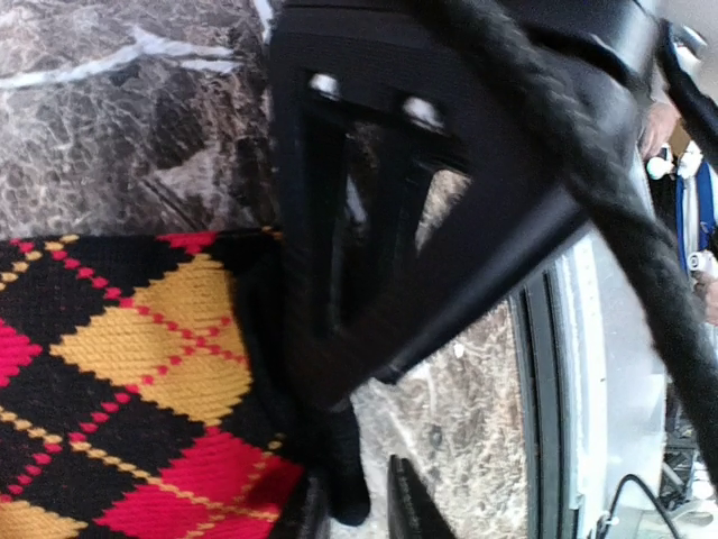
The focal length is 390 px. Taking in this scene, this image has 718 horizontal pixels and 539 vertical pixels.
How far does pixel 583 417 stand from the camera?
0.206 meters

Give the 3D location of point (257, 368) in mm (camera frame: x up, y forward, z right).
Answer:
(-22, 83, -21)

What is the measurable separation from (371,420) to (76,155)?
0.349ft

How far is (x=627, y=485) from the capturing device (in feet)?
1.004

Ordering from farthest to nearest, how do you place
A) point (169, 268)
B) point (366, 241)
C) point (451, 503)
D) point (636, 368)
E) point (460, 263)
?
point (636, 368) > point (451, 503) > point (366, 241) > point (169, 268) > point (460, 263)

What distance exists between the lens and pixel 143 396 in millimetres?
68

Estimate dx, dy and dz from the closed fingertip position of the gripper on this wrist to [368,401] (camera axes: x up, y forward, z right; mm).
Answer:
(15, 18, 3)

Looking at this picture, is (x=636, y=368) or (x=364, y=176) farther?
(x=636, y=368)

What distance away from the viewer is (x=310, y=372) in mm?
81

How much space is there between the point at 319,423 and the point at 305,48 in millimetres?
82

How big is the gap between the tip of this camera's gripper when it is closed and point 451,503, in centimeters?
6.3

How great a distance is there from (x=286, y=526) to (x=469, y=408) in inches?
3.76

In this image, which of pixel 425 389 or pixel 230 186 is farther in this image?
pixel 425 389

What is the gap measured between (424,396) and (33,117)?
139 millimetres

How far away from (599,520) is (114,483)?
36.3 centimetres

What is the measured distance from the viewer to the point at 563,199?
0.132ft

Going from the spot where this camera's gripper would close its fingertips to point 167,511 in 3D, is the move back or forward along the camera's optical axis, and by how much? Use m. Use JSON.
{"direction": "back", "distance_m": 0.027}

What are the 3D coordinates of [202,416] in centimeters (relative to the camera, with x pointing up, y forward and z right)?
(-3.1, 7.4, -3.2)

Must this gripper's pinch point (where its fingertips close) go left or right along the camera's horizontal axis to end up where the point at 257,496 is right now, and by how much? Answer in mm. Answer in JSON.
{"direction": "left", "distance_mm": 24}

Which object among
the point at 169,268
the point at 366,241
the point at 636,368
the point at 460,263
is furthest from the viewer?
the point at 636,368

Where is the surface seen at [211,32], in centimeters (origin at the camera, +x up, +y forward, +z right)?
(6.8, 9.1, -4.0)

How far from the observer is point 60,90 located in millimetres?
66

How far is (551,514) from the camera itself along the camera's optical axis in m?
0.182

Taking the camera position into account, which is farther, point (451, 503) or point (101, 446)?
point (451, 503)

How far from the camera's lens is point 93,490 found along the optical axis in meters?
0.057

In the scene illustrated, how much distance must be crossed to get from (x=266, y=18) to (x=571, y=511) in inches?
12.71

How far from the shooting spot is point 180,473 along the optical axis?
6.9 centimetres
